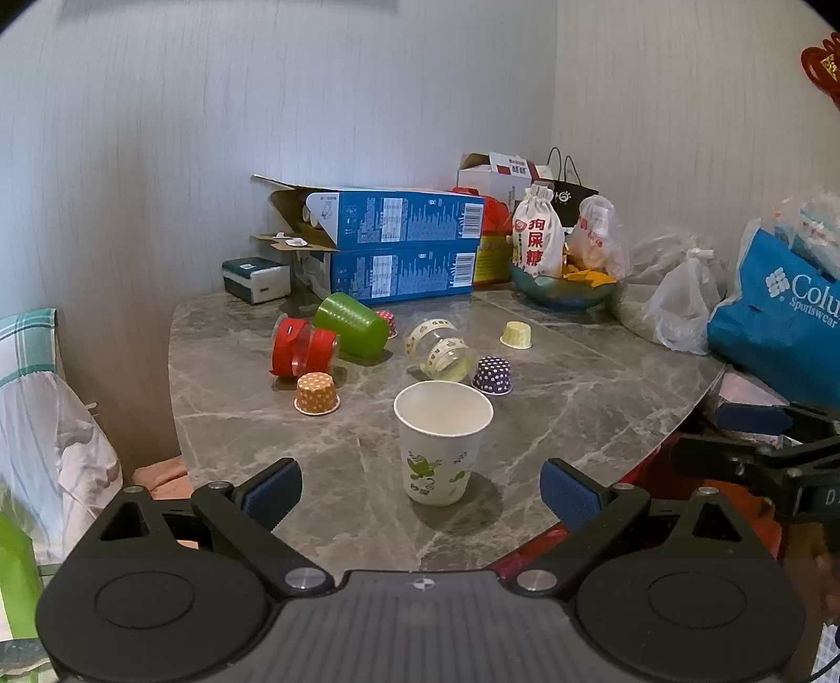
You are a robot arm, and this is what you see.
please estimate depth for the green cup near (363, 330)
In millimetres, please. 470 millimetres
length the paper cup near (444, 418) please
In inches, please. 3.7 inches
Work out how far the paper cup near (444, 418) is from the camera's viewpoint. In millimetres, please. 298 millimetres
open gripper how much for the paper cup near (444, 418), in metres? 0.054 metres
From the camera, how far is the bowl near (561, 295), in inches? 27.0 inches
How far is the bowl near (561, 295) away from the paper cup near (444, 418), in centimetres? 49.2 centimetres
